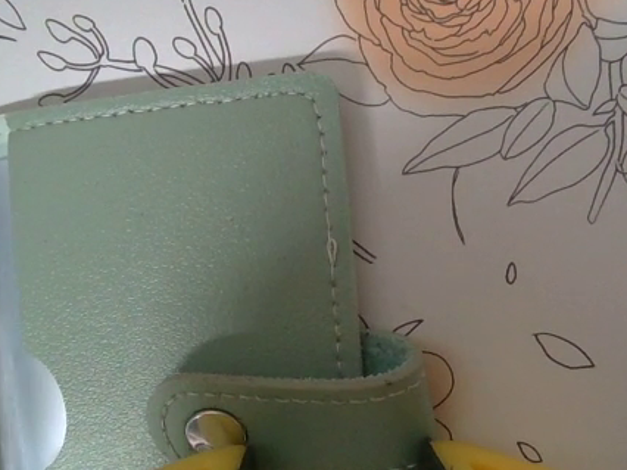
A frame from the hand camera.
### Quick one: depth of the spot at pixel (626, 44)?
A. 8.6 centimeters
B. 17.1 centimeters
A

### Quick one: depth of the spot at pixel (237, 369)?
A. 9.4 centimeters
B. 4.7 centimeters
A

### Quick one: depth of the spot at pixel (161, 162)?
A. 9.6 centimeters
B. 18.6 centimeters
A

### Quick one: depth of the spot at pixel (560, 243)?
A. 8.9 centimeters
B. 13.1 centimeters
A

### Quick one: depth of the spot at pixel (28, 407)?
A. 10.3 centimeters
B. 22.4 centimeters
A

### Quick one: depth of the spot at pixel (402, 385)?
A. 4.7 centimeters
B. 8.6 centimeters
B

